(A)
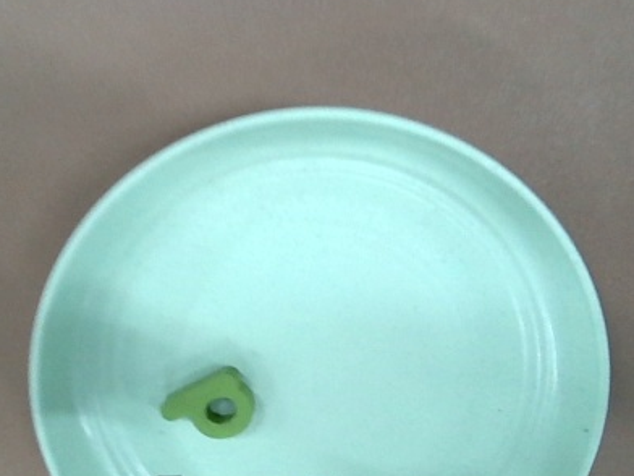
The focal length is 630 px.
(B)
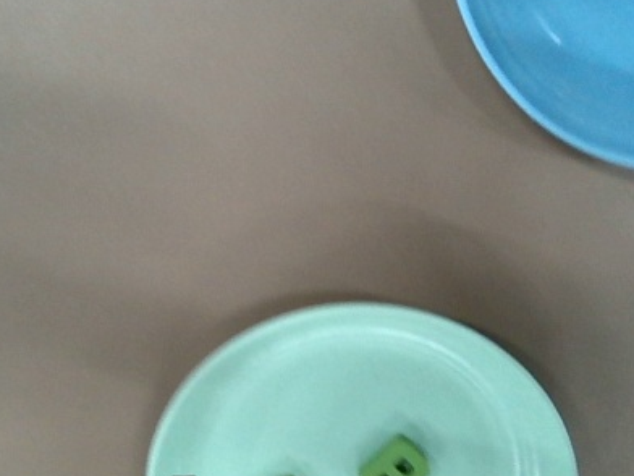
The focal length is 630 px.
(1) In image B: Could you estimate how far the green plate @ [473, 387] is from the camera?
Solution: approximately 28.8 cm
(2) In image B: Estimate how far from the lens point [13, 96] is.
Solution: approximately 27.6 cm
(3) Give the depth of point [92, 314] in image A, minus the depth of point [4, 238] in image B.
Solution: -7.1 cm
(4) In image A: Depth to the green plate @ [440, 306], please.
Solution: approximately 23.2 cm
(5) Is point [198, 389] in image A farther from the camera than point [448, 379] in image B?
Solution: no
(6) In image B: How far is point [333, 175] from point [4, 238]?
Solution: approximately 15.7 cm
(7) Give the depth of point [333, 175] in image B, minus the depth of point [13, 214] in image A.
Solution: 5.3 cm
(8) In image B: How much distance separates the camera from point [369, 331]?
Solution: approximately 28.0 cm
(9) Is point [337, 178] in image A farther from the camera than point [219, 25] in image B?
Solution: no
